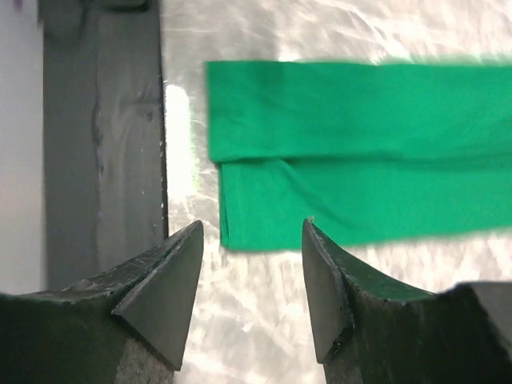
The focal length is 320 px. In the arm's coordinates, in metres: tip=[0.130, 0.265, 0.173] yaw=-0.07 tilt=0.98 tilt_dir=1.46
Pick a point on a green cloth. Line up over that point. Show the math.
Green cloth: pixel (390, 151)
Spot straight below the gripper: (250, 227)
Gap right in the image ≈ 0.146 m
Gap up in the image ≈ 0.077 m
Image right, in the arm's axes = (cos(yaw), sin(yaw)) = (cos(-0.07), sin(-0.07)) = (0.998, -0.070)
Image up, in the arm's axes = (-sin(yaw), cos(yaw)) = (0.070, 0.998)
Move = gap right × image right + gap up × image up = 0.146 × (0.998, -0.070) + 0.077 × (0.070, 0.998) = (0.151, 0.067) m
Goal = tip + move = (0.130, 0.265) + (0.151, 0.067) = (0.281, 0.332) m
Distance to move = √(0.151² + 0.067²) = 0.165 m
Lined up already (within 0.02 m)? 0.165 ≥ 0.02, so no
